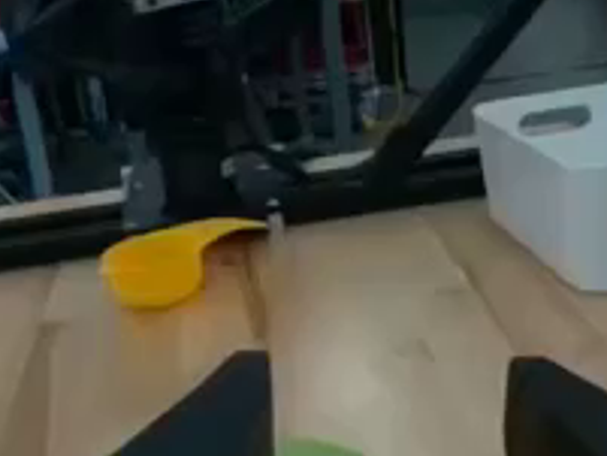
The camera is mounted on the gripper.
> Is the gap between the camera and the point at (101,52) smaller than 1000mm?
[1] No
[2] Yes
2
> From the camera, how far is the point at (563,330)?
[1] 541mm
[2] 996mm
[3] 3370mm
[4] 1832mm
1
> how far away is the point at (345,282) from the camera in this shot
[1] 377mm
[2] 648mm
2
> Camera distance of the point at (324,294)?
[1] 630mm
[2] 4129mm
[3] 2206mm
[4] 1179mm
1
